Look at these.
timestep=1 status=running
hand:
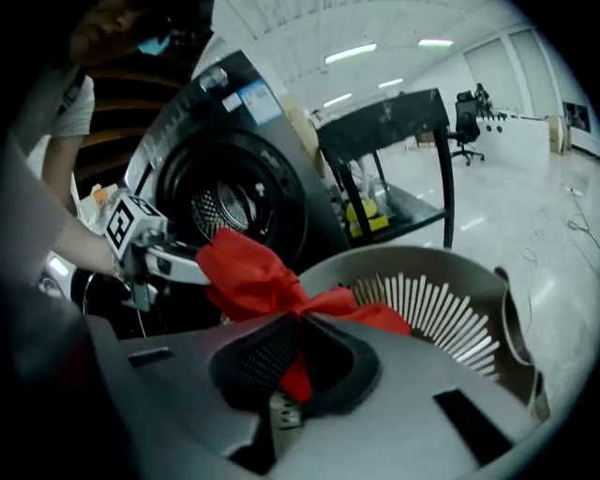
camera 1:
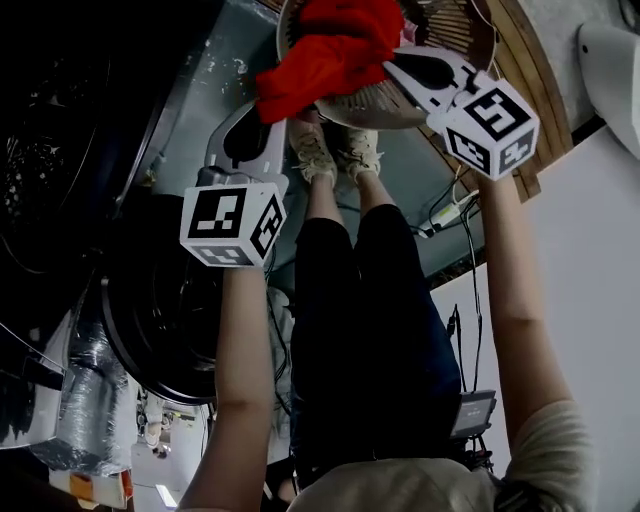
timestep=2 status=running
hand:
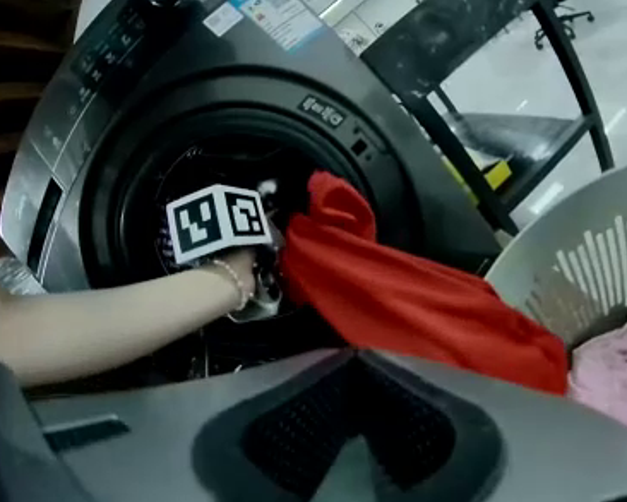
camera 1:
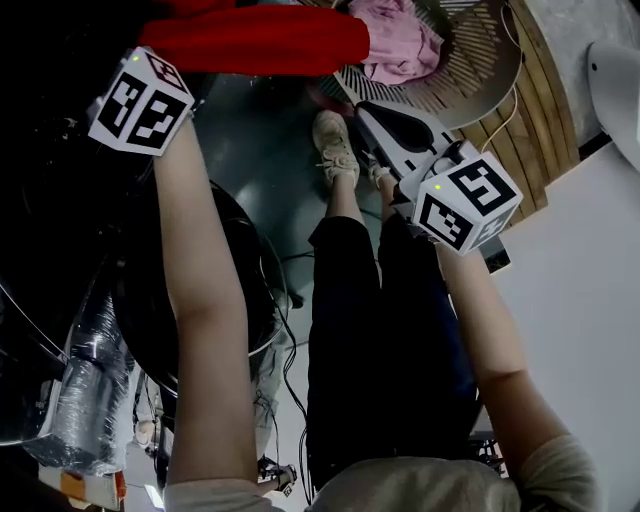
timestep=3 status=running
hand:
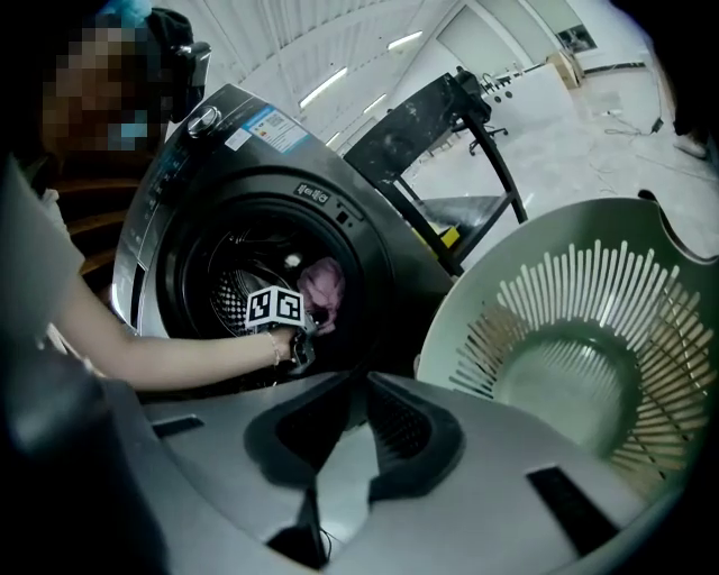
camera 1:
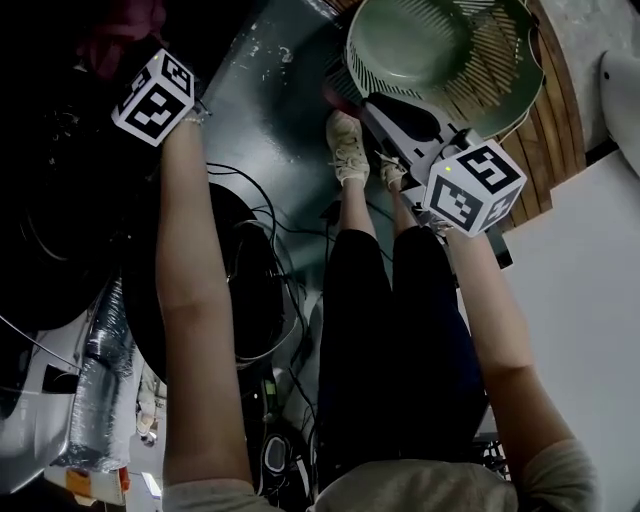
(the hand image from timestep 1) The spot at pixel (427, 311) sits 20.5 centimetres from the camera.
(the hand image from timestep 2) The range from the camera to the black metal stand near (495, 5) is 30.1 centimetres.
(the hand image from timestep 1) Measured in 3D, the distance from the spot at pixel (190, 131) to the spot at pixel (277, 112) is 22.7 centimetres.
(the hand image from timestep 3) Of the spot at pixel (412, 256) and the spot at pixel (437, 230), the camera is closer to the spot at pixel (412, 256).
